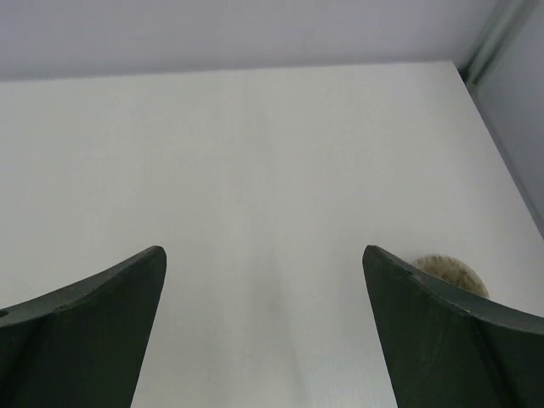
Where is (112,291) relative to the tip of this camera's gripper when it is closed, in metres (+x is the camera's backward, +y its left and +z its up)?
(0.050, 0.044, -0.005)

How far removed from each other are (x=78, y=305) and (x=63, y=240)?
312mm

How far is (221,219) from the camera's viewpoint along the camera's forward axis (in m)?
0.357

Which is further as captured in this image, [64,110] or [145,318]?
[64,110]

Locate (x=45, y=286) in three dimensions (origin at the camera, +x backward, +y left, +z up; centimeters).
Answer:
(-32.1, 22.1, -7.8)

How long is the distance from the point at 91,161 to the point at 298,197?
0.250 metres

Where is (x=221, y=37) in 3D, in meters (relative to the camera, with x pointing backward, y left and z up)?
(-0.416, 0.063, 0.212)

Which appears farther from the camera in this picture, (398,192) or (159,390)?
(398,192)

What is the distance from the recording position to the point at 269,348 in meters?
0.295

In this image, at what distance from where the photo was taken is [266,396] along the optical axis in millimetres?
277

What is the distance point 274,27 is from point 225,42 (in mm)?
64

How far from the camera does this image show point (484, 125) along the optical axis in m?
0.422

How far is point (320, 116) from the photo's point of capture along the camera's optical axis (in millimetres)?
429

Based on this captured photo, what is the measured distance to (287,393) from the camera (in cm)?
27.8

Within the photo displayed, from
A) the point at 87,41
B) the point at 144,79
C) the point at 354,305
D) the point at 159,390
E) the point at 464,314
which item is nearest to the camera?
the point at 464,314

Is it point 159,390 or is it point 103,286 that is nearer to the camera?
point 103,286

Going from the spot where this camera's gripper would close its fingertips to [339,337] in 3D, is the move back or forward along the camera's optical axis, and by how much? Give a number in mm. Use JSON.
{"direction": "forward", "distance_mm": 151}

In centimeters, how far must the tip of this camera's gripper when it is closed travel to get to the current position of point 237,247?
19.6

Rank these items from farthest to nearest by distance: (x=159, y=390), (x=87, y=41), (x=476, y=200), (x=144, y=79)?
(x=144, y=79)
(x=87, y=41)
(x=476, y=200)
(x=159, y=390)

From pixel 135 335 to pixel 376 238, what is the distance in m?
0.279

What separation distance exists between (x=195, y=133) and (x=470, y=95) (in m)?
0.403

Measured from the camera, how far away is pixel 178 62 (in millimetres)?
444

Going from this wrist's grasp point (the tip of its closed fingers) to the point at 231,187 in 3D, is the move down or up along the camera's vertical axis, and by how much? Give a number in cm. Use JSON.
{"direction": "up", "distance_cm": 4.2}

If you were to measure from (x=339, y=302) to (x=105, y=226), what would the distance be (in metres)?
0.254

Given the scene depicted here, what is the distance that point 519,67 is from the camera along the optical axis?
16.26 inches

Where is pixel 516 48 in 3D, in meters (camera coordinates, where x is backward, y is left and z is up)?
(-0.416, -0.309, 0.201)

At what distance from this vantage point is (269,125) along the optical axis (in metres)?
0.421
